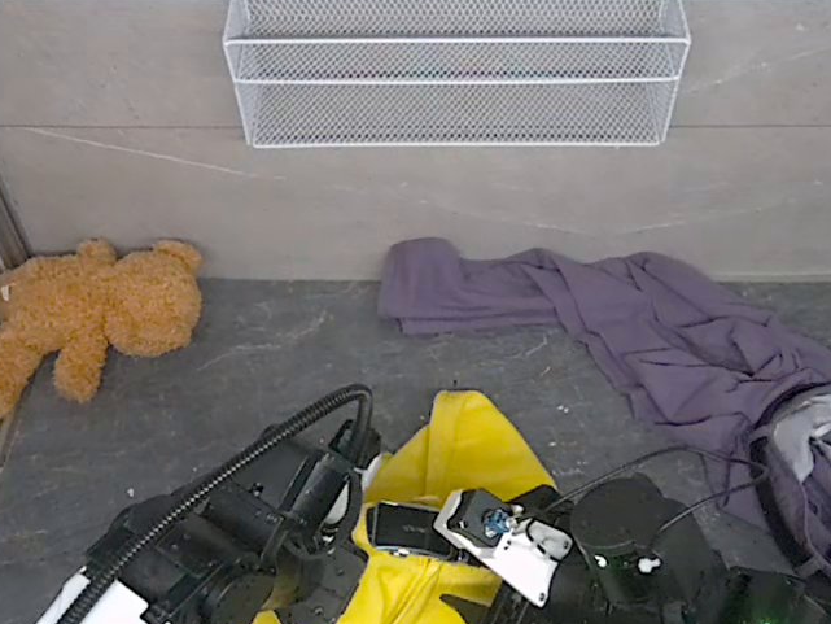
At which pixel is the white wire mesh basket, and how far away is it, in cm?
(306, 74), 95.3 cm
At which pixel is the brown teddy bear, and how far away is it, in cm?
(73, 308), 107.6 cm
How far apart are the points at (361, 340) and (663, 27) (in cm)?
49.9
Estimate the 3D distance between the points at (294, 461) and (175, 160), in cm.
66.4
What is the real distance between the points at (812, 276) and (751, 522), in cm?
40.5
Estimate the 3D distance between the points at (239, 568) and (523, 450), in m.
0.57
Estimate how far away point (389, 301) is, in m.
1.17
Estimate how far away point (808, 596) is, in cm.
55.4
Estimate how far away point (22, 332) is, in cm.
108.5
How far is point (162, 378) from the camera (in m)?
1.14
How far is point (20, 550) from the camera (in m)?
0.99
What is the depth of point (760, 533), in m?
1.00
